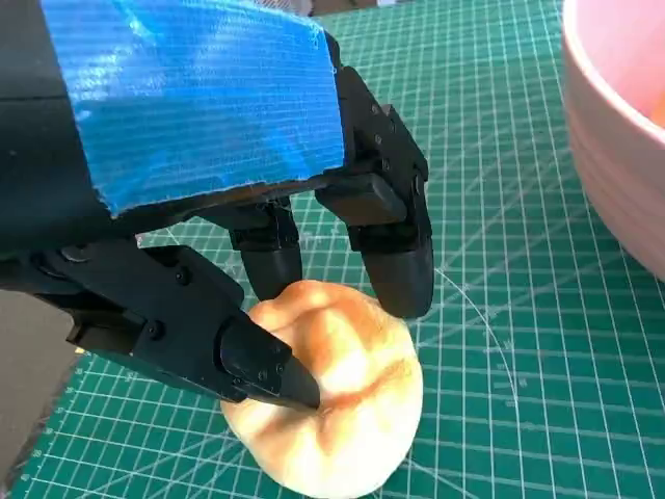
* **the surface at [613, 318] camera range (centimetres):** 16.4
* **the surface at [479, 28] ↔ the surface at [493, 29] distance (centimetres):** 1.0
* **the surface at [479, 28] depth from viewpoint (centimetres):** 30.6
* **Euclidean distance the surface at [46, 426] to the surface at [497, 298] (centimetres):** 22.2
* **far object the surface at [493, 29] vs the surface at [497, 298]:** surface at [493, 29]
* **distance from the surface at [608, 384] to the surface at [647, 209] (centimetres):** 7.5
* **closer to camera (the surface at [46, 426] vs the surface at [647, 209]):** surface at [647, 209]
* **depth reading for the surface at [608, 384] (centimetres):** 15.1
